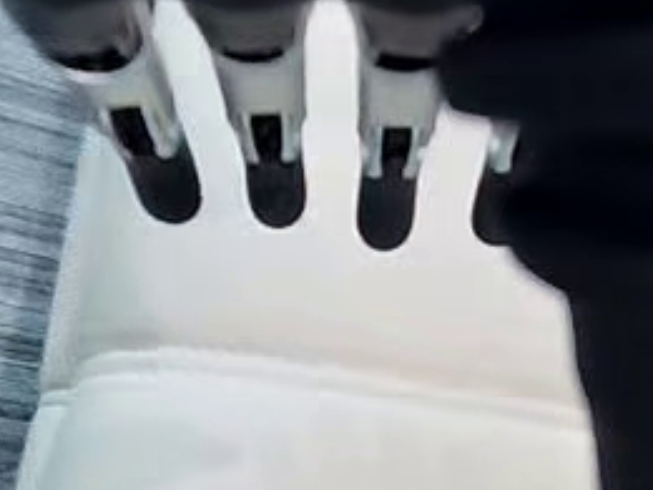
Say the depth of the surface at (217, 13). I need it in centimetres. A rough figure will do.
about 10 centimetres
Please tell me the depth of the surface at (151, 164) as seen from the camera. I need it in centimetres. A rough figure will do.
about 16 centimetres
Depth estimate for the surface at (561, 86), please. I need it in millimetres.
about 54 millimetres
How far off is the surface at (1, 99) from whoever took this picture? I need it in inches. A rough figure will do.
about 24 inches
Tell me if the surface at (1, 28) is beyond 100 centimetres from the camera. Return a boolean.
false
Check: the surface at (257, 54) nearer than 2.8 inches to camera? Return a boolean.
false
